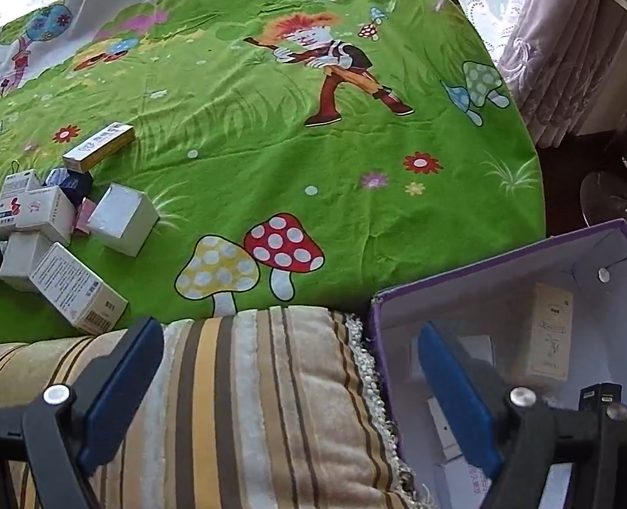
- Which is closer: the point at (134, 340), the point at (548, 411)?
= point at (548, 411)
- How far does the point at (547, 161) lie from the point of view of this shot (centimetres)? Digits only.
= 112.0
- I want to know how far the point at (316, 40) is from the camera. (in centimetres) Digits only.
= 43.4
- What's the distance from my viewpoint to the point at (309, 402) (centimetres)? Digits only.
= 17.7
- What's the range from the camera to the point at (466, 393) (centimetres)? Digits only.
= 8.2
